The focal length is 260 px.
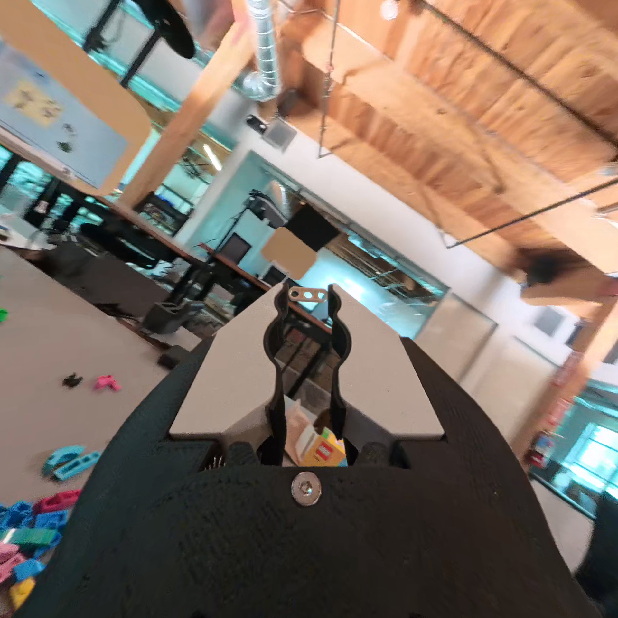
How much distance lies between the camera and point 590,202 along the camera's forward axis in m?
2.690

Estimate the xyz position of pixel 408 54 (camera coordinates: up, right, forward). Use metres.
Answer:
(2.428, 0.949, 2.478)

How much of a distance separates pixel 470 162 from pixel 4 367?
3485 millimetres

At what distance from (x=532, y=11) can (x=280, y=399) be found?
263.1cm

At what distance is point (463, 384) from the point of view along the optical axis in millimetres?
4023

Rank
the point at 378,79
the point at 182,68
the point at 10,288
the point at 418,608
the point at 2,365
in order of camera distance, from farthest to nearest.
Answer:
the point at 182,68 → the point at 378,79 → the point at 10,288 → the point at 2,365 → the point at 418,608

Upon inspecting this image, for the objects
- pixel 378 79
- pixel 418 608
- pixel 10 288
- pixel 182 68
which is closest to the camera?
pixel 418 608

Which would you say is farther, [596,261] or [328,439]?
[596,261]

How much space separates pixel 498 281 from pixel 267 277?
363.4 centimetres

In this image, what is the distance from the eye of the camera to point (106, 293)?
557 millimetres

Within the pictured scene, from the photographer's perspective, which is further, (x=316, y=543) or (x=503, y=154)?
(x=503, y=154)

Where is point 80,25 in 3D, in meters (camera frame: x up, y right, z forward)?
(4.074, -3.284, 3.723)

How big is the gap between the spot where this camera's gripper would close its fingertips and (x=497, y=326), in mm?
4900

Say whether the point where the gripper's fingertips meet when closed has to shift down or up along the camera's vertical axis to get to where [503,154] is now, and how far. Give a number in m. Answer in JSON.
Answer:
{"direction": "up", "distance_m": 1.575}

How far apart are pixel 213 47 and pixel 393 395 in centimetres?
418.8

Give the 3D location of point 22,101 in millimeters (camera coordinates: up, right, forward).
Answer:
(353, -488, 442)

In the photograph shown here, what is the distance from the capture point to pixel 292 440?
43.7cm

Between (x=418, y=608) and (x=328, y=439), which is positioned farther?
(x=328, y=439)

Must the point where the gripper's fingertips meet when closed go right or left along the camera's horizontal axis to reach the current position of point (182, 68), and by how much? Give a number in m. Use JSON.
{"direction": "left", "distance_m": 1.829}

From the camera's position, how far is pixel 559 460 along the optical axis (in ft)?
15.450

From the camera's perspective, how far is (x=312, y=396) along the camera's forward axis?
11.154 feet

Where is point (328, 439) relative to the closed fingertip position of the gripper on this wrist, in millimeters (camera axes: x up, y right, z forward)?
(-212, 29, 239)

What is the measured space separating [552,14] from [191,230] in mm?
3958

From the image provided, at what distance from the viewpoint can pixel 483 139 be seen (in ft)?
8.727

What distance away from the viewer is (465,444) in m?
0.061

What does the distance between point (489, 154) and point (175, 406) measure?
3.593m

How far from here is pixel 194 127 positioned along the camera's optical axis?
266.1cm
